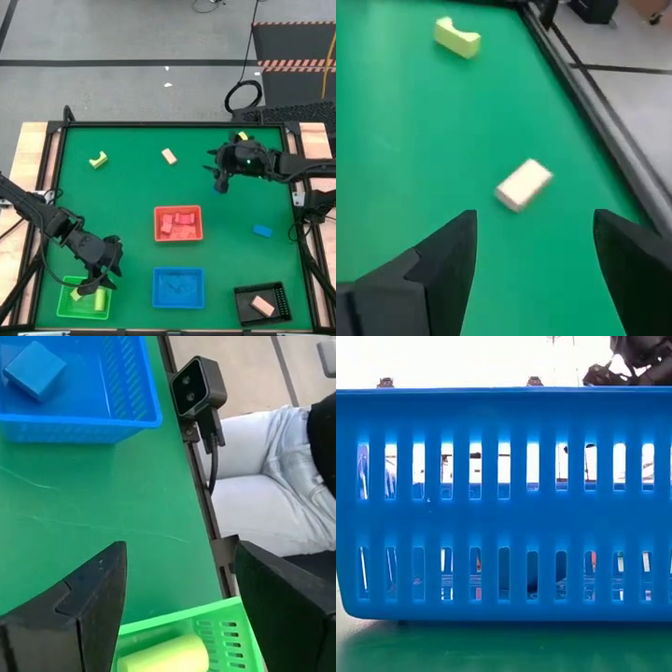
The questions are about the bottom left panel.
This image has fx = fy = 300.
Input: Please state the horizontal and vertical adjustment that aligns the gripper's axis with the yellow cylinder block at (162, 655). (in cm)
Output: left 0.4 cm, then down 10.8 cm
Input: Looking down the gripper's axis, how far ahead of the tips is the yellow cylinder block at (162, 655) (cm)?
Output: 5.9 cm
